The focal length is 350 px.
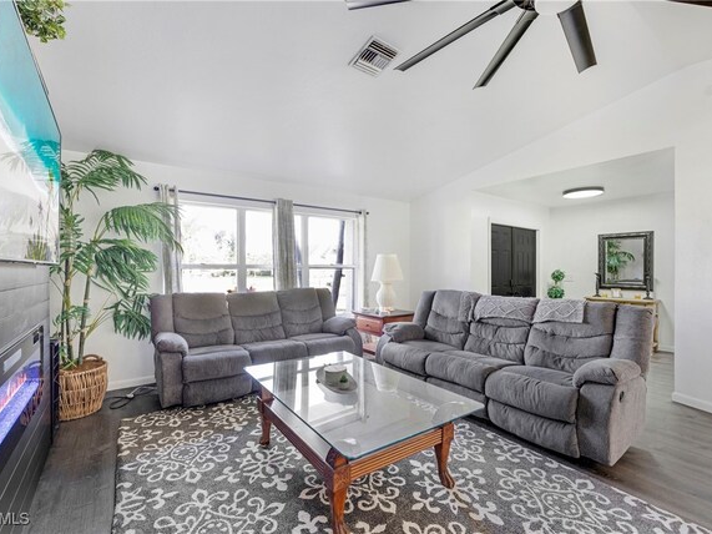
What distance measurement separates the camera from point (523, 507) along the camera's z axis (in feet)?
5.89

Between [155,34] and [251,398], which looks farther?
[251,398]

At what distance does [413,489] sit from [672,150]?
3786mm

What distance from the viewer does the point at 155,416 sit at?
9.07 ft

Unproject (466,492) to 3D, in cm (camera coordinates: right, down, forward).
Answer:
(59, 120, 190)

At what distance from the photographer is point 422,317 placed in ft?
12.7

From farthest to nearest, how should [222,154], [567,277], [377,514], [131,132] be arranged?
[567,277] > [222,154] > [131,132] > [377,514]

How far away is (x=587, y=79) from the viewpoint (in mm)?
3270

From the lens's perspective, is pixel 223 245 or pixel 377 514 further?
pixel 223 245

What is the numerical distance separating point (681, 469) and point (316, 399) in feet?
7.31

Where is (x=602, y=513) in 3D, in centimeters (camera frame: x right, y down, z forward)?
(121, 121, 177)

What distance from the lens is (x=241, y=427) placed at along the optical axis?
2.59 m

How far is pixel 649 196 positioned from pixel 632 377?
14.3 ft

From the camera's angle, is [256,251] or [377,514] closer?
[377,514]

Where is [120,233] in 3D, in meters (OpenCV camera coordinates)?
(-2.37, -0.33, 3.42)

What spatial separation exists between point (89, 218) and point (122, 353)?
1373 millimetres

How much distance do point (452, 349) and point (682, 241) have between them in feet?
7.59

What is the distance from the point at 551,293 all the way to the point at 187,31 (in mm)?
5998

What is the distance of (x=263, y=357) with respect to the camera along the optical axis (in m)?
3.22

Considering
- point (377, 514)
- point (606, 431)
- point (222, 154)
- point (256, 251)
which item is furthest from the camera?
point (256, 251)

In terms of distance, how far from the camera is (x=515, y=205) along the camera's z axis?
5.73m

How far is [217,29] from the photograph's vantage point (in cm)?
219

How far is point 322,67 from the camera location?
2657 mm
